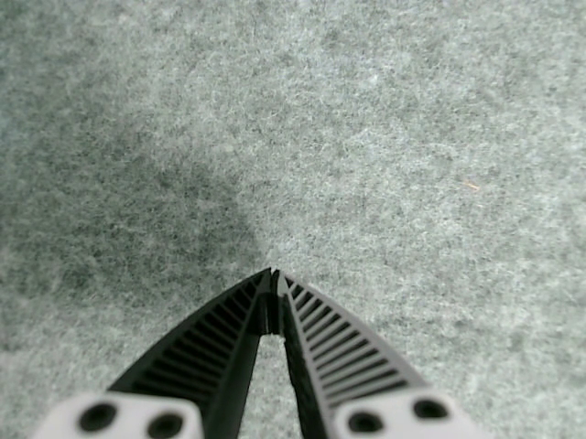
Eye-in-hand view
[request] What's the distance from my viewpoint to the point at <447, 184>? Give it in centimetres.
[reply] Maybe 14.0 cm.
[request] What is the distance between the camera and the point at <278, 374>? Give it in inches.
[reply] Roughly 5.4 in from the viewpoint.
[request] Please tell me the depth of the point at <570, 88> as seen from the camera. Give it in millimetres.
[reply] Roughly 142 mm.
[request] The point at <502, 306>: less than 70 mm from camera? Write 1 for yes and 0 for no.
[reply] 0
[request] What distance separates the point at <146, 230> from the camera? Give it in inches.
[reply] Maybe 5.3 in.
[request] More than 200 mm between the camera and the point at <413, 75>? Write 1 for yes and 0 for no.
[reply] 0
